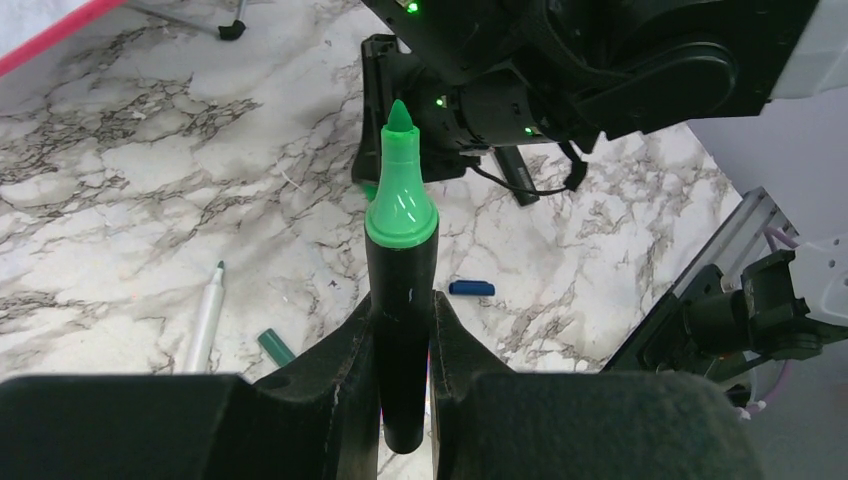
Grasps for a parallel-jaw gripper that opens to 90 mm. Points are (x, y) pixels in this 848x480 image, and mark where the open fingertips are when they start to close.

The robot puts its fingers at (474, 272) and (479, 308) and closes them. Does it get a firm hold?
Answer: Yes

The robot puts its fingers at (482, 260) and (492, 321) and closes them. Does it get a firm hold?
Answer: Yes

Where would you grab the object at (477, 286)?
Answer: [[467, 272], [472, 309]]

